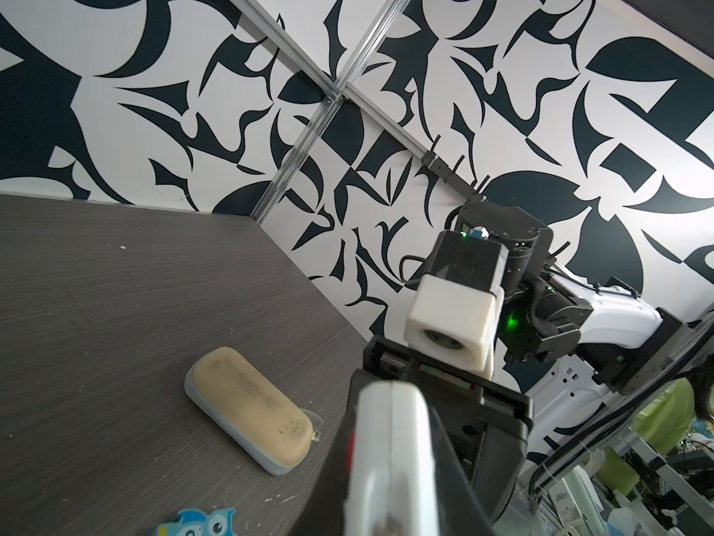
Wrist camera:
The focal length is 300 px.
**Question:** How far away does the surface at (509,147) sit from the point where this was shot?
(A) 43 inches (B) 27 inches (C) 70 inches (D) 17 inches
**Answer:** (B) 27 inches

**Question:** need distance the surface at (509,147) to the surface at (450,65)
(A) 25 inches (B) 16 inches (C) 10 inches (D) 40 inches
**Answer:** (C) 10 inches

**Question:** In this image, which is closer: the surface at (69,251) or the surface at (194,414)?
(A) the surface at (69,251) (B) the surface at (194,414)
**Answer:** (B) the surface at (194,414)

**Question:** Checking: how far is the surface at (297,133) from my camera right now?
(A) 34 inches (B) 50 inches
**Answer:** (A) 34 inches

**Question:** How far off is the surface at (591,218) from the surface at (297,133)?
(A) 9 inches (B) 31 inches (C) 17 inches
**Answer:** (B) 31 inches

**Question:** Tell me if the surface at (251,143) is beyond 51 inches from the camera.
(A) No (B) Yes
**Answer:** (A) No

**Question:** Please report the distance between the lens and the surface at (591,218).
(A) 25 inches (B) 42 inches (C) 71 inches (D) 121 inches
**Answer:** (A) 25 inches

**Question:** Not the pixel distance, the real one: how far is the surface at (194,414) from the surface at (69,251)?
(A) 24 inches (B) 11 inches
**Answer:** (B) 11 inches

